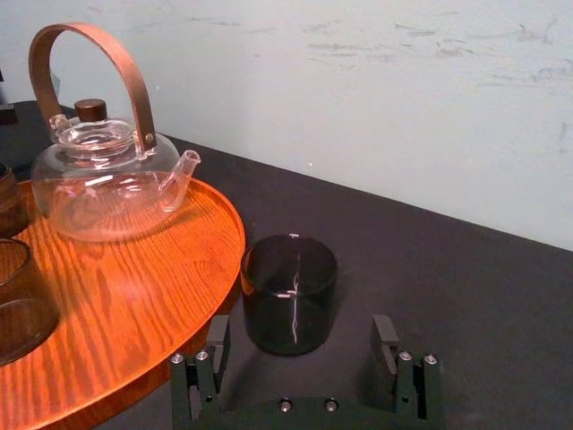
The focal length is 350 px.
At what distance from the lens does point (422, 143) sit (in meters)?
0.390

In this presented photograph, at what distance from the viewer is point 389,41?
1.188 feet

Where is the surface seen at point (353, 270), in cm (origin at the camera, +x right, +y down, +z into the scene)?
(5.8, 4.5, 31.6)

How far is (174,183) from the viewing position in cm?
33.1

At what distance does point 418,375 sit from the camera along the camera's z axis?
0.477ft

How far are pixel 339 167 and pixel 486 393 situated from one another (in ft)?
0.997

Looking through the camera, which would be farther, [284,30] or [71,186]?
[284,30]

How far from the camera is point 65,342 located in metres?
0.245

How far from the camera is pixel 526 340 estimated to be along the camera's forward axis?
25.3cm

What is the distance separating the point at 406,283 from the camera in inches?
11.94

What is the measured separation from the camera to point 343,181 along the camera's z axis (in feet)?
1.524

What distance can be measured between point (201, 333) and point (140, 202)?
0.149 metres

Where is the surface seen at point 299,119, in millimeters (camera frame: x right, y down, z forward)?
(14, -131, 459)

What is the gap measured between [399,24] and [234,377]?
35.4cm

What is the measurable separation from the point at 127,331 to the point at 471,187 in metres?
0.361

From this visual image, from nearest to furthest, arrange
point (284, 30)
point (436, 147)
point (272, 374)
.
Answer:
point (272, 374) < point (436, 147) < point (284, 30)

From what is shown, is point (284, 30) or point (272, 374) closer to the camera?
point (272, 374)
